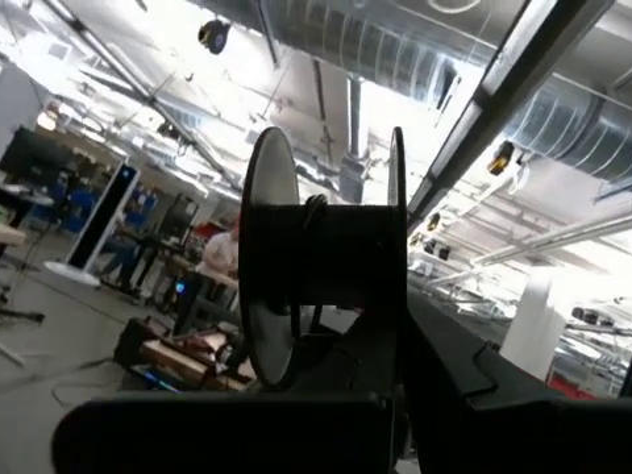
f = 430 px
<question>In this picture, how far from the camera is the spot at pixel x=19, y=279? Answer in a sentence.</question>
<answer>From the viewpoint of this photo, the spot at pixel x=19, y=279 is 4.75 m away.</answer>
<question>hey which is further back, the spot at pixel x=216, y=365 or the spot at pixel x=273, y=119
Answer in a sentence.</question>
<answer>Comparing the spot at pixel x=273, y=119 and the spot at pixel x=216, y=365, the more distant object is the spot at pixel x=273, y=119.</answer>
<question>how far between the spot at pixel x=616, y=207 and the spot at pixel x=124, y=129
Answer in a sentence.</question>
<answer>The spot at pixel x=616, y=207 and the spot at pixel x=124, y=129 are 5.69 m apart.</answer>
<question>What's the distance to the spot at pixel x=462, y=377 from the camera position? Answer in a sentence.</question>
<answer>Seen from the camera, the spot at pixel x=462, y=377 lies at a depth of 0.06 m.</answer>
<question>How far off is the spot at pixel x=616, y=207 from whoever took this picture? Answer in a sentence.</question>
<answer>The range from the camera to the spot at pixel x=616, y=207 is 3.36 m.</answer>
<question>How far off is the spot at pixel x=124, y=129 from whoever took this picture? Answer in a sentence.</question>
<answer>The spot at pixel x=124, y=129 appears at a camera distance of 5.78 m.</answer>
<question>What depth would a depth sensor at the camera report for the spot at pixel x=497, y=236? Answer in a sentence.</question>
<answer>The spot at pixel x=497, y=236 lies at roughly 5.36 m from the camera.</answer>
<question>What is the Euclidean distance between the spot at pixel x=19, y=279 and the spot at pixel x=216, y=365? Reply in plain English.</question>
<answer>Straight-line distance, the spot at pixel x=19, y=279 to the spot at pixel x=216, y=365: 3.69 m.</answer>
